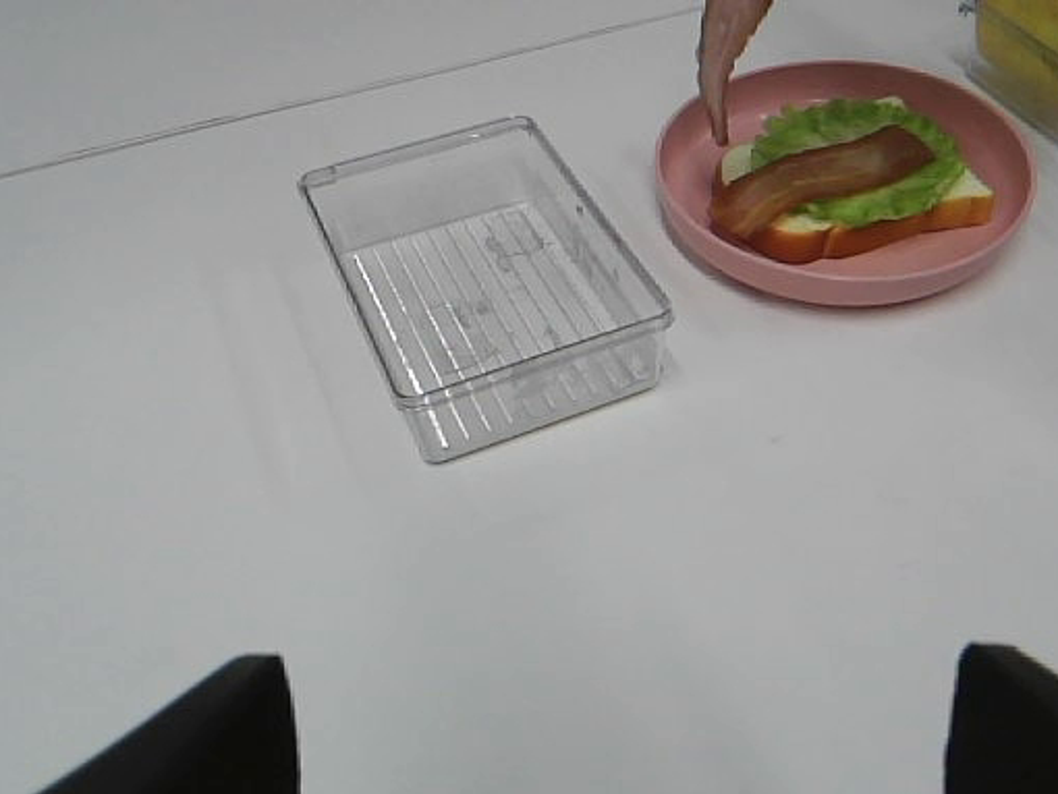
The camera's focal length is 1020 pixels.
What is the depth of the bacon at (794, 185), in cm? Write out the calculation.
Real size ≈ 12.3 cm
Edges: (711, 218), (918, 138)
Size in pixels = √((918 − 711)² + (218 − 138)²) = 222 px
Distance from the camera = focal length × real size ÷ size in pixels = 1020 × 12.3 ÷ 222 = 56.5 cm
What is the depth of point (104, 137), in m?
0.665
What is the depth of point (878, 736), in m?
0.382
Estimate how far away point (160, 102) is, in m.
0.692
